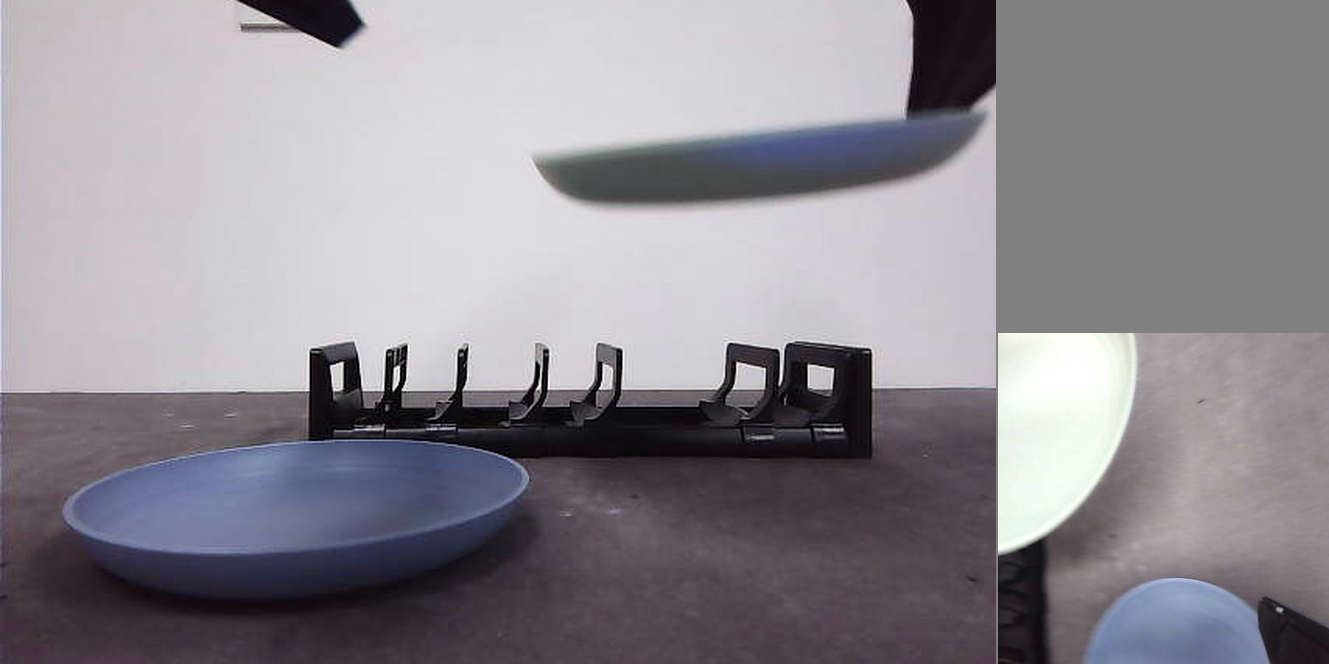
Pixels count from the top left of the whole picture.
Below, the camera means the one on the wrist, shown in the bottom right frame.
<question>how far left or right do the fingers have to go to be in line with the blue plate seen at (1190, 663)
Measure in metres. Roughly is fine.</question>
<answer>Looks like 0.05 m right.</answer>
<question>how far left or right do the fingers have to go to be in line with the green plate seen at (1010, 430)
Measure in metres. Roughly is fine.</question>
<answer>Looks like 0.09 m left.</answer>
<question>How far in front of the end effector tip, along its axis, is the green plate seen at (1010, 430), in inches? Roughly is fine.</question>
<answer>8 in from the fingertips.</answer>
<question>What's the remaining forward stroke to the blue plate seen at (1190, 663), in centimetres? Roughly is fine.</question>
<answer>The blue plate seen at (1190, 663): 16 cm.</answer>
